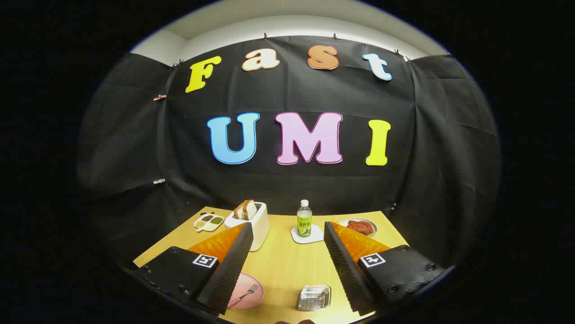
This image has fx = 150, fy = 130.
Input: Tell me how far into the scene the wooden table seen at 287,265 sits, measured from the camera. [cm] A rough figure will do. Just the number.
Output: 42
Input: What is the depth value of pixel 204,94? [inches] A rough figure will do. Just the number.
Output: 28
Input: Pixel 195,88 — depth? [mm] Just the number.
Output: 697
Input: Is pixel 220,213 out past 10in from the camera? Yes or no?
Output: Yes.
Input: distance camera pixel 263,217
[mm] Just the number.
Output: 585
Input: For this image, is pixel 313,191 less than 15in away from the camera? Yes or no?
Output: No.
